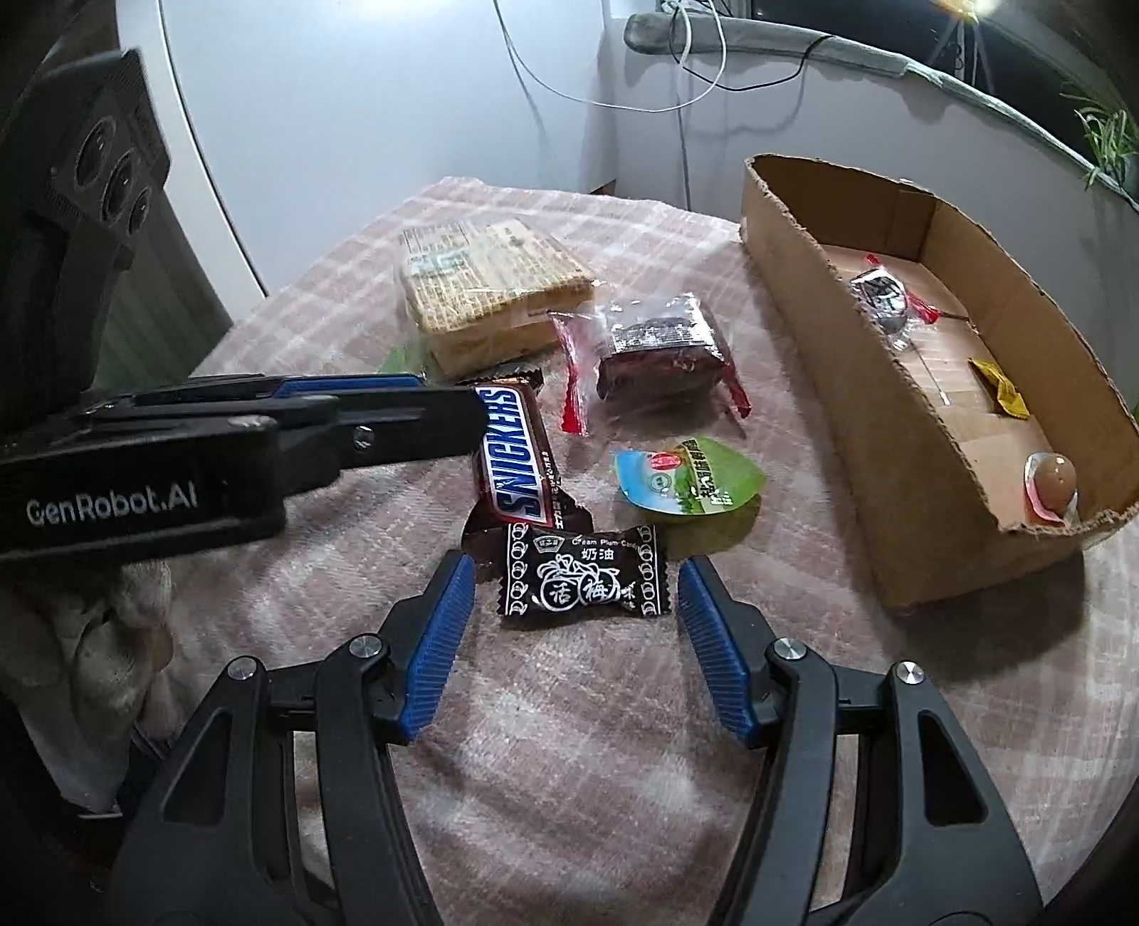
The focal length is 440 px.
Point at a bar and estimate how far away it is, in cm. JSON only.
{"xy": [517, 456], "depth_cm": 13.7}
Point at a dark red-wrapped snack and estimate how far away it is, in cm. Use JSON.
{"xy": [663, 342], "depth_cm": 14.8}
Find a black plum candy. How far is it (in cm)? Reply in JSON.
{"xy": [584, 581], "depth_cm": 11.9}
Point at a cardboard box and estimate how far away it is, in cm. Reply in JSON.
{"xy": [855, 314], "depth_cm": 11.2}
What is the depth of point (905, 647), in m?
0.099
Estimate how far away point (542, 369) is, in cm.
19.2
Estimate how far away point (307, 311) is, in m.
0.255
